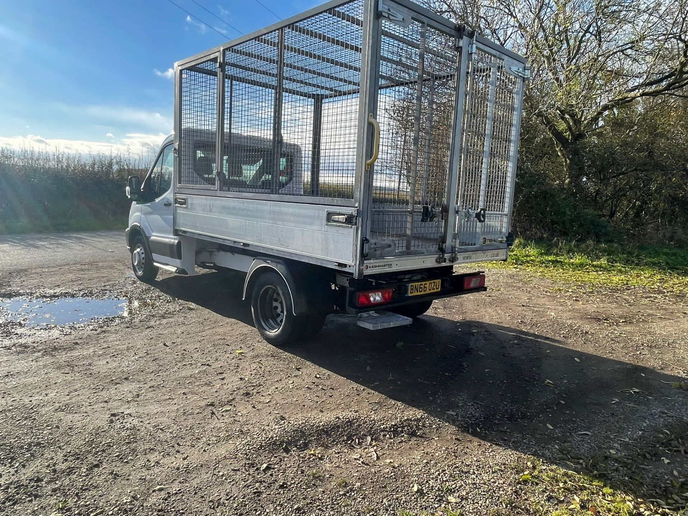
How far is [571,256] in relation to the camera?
1078 centimetres

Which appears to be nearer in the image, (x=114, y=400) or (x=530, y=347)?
(x=114, y=400)

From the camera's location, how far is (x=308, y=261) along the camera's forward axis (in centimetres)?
438

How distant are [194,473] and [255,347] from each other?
226 cm

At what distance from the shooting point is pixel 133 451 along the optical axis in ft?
9.90

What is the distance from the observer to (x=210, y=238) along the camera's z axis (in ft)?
19.4

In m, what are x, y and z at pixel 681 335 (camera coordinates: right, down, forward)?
(4.31, 0.99, 5.92)

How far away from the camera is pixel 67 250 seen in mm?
11055

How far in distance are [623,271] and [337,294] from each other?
7.83 meters

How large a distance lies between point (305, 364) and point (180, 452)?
1770mm

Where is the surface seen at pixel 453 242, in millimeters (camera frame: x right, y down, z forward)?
(1105, -160, 4660)

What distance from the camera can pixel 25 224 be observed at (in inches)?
576

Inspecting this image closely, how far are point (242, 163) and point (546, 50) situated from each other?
1029 cm

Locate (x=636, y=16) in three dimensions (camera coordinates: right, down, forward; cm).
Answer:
(683, -564, 1081)

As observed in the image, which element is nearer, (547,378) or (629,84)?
(547,378)

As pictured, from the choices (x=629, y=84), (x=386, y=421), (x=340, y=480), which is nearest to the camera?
(x=340, y=480)

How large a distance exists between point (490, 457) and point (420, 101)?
3139 mm

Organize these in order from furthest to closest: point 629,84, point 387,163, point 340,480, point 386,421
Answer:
1. point 629,84
2. point 387,163
3. point 386,421
4. point 340,480

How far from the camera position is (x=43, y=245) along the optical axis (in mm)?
11711

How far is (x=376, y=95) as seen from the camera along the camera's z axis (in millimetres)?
3822

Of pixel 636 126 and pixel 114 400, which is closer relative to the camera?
pixel 114 400

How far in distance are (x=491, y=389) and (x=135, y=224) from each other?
6288 mm

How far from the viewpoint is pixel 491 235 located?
5.22m
